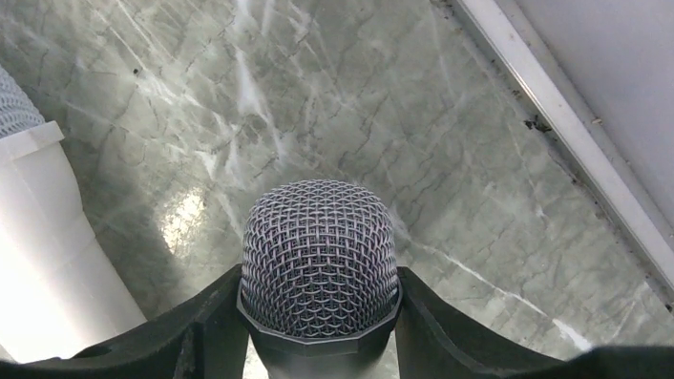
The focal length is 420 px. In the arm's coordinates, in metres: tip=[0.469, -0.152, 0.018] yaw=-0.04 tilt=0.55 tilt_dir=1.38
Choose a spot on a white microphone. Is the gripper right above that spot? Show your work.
White microphone: at (17, 261)
Going straight down, the gripper lands at: (322, 273)
Error right in the image: about -0.077 m
Error up in the image: about 0.024 m
Image right, in the arm's axes = (cos(yaw), sin(yaw)) = (cos(-0.04), sin(-0.04)) = (0.999, -0.040)
Image up, in the arm's axes = (-sin(yaw), cos(yaw)) = (0.040, 0.999)
Move = error right * image right + error up * image up = -0.077 * (0.999, -0.040) + 0.024 * (0.040, 0.999) = (-0.076, 0.027) m
New position = tip + move = (0.469, -0.152) + (-0.076, 0.027) = (0.393, -0.125) m
Length of the move = sqrt((-0.076)^2 + 0.027^2) = 0.081 m
Lined up (within 0.02 m)? 0.081 >= 0.02, so no
